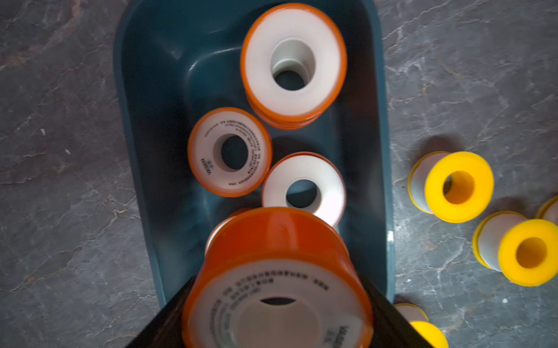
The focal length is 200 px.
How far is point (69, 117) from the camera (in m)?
0.191
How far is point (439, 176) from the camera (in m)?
0.166
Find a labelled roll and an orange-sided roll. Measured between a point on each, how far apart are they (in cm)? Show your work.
Labelled roll: at (225, 122), depth ~ 16.0 cm
Orange-sided roll: at (283, 259), depth ~ 5.7 cm
Difference in the image plane ~ 7.6 cm
Depth difference = 16.0 - 5.7 = 10.3 cm
Straight-line distance = sqrt(difference in the image plane**2 + depth difference**2) = sqrt(7.6**2 + 10.3**2) = 12.8 cm
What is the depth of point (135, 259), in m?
0.206
